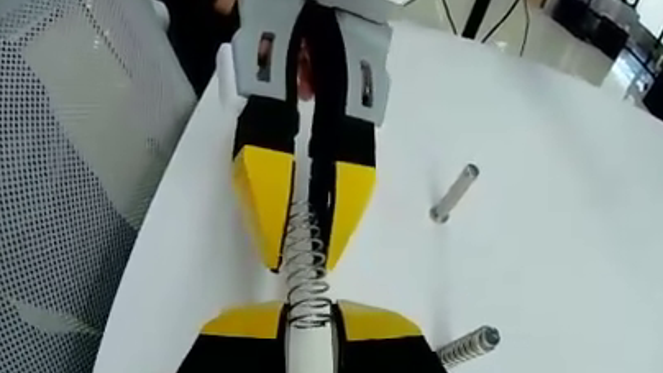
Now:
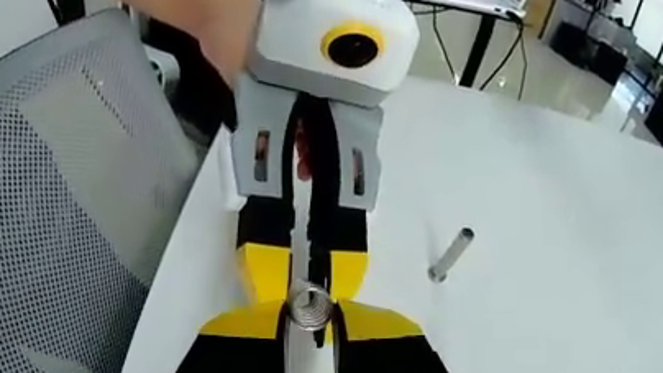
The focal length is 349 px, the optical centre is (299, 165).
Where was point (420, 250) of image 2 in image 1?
[423, 191]
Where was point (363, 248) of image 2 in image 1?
[371, 163]
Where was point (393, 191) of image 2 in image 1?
[395, 133]
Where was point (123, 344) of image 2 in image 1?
[111, 290]
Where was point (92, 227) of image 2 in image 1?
[85, 164]
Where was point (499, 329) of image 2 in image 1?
[504, 277]
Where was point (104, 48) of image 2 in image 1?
out of view
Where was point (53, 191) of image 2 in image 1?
[44, 126]
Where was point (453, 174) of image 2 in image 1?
[456, 121]
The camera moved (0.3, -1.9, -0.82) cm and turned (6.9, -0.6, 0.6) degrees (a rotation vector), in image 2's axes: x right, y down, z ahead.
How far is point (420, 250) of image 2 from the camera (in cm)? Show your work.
In image 1: (423, 191)
Lens distortion: too large to triangulate
Depth ≈ 29.3 cm
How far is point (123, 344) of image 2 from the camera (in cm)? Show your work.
In image 1: (111, 290)
Lens distortion: too large to triangulate
Depth ≈ 21.5 cm
